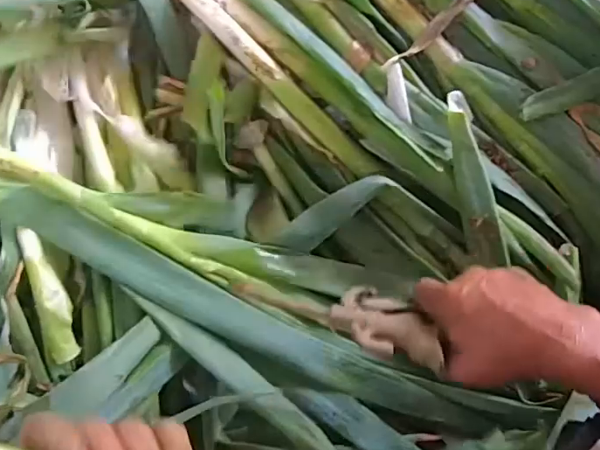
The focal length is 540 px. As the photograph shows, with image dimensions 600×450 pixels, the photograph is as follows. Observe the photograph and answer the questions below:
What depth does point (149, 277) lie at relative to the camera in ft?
1.580

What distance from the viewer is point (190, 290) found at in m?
0.489

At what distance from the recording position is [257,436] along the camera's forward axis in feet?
1.800

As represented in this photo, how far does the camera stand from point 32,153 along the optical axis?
0.493 meters

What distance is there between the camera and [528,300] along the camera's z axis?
335 mm

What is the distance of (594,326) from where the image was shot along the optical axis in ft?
1.020

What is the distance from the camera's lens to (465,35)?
543 mm

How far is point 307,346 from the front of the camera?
50.4cm
